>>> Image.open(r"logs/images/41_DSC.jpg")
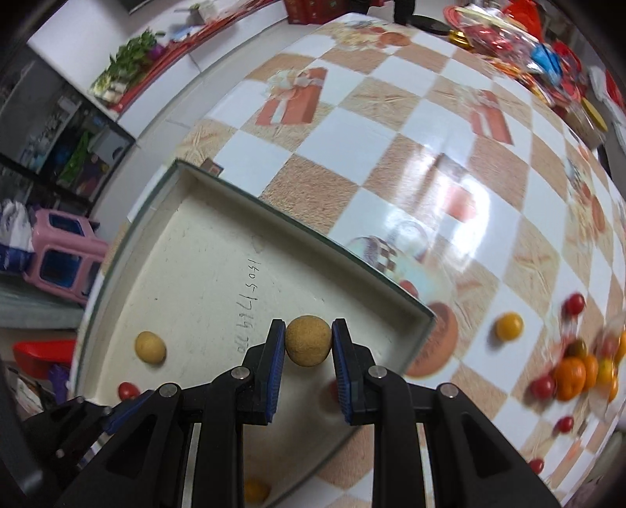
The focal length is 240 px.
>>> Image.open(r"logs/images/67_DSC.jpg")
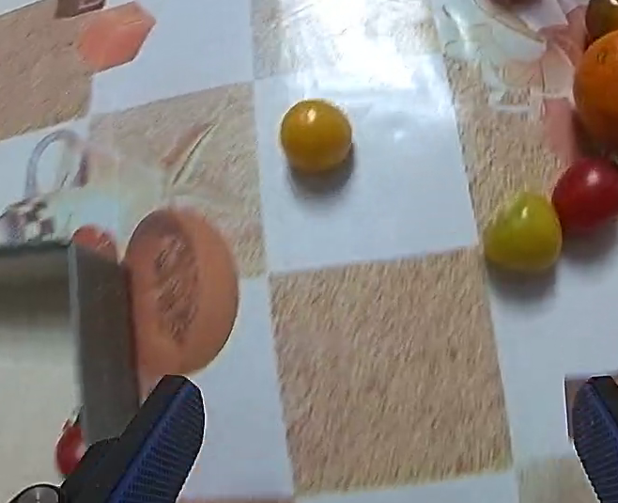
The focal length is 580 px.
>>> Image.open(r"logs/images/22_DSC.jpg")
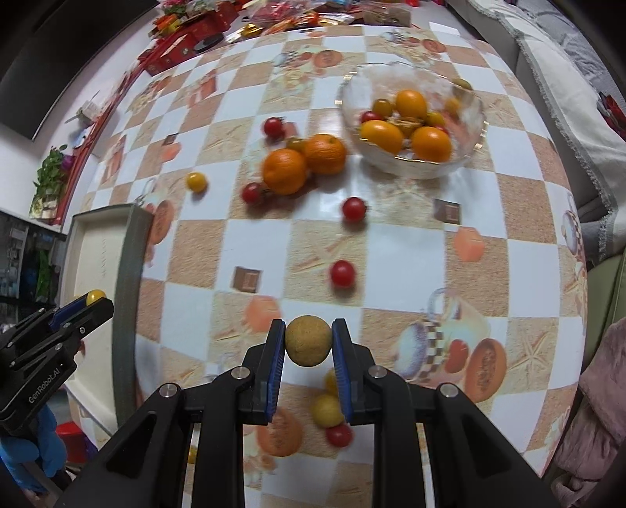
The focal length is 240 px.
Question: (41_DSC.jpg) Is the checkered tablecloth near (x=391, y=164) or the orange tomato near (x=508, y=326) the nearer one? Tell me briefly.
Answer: The orange tomato, I think.

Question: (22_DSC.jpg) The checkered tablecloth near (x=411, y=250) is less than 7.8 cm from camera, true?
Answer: No.

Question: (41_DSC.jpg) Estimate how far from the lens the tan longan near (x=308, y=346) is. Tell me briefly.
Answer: Looks like 11.0 cm.

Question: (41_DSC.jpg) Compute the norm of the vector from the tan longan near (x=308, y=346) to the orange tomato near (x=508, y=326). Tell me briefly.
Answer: Approximately 13.2 cm.

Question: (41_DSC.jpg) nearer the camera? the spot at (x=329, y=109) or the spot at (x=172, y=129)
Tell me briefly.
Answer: Going with the spot at (x=329, y=109).

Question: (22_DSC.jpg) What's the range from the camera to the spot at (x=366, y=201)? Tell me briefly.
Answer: About 18.6 cm.

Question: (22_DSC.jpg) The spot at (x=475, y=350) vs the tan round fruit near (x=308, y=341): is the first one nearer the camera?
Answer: No.

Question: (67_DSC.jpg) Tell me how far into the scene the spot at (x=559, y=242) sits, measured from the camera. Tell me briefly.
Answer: About 14.8 cm from the camera.

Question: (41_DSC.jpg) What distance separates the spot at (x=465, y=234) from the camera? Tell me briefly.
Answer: About 14.5 cm from the camera.

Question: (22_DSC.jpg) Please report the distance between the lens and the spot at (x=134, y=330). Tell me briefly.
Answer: 21.5 cm.

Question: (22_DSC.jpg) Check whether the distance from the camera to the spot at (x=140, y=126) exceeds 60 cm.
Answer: No.

